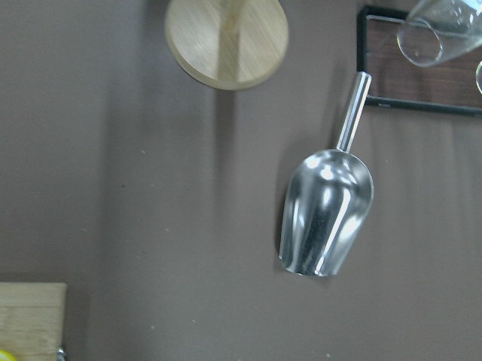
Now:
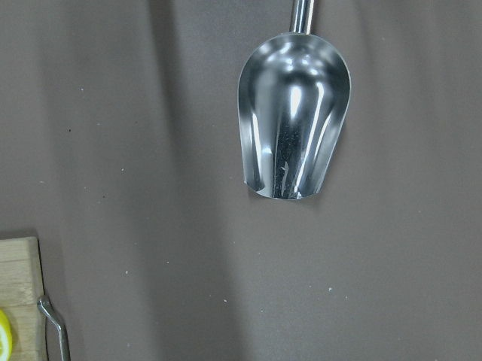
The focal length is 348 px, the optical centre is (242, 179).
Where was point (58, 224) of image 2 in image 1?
[92, 273]
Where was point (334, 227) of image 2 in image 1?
[336, 304]
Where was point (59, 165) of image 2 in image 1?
[104, 216]
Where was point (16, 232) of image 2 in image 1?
[44, 276]
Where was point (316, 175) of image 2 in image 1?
[333, 260]
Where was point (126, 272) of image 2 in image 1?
[152, 328]
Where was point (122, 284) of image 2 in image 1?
[146, 340]
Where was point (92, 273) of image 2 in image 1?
[117, 326]
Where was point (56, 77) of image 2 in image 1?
[119, 135]
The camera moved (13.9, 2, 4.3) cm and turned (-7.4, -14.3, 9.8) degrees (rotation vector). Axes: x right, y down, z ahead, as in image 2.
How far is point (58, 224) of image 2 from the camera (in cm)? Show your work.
Same point in image 1: (92, 273)
Lens distortion: small
With the camera's turn undone = (92, 273) rotated by (7.4, 14.3, -9.8) degrees = (202, 236)
Shift in x = 202 - 58 = 144 px
Pixels from centre = 202 - 242 = -40 px
Depth = (focal length × move right - pixels from centre × move ahead) / shift = (348 × 13.9 - (-40) × 4.3) / 144 = (4837.2 - (-172)) / 144 = 5009.2 / 144 = 34.8 cm
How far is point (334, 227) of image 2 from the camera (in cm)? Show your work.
Same point in image 1: (336, 304)
Lens distortion: small
With the camera's turn undone = (336, 304) rotated by (7.4, 14.3, -9.8) degrees = (451, 240)
Shift in x = 451 - 334 = 117 px
Pixels from centre = 451 - 242 = 209 px
Depth = (focal length × move right - pixels from centre × move ahead) / shift = (348 × 13.9 - 209 × 4.3) / 117 = (4837.2 - 898.7) / 117 = 3938.5 / 117 = 33.7 cm
